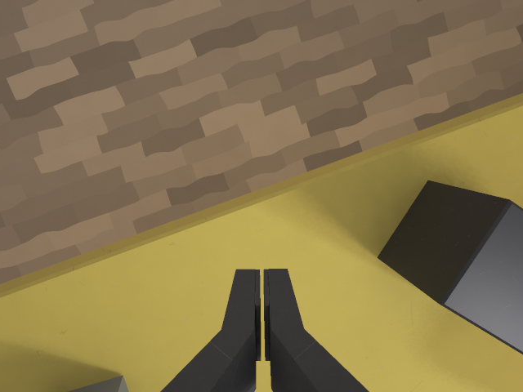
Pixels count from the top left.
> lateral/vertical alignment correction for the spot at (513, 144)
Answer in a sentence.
Move 5.9 in to the right and 0.7 in up.
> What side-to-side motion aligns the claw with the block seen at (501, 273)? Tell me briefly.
Maybe 4.2 in to the right.
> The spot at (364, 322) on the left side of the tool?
no
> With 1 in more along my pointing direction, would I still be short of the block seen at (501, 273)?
yes
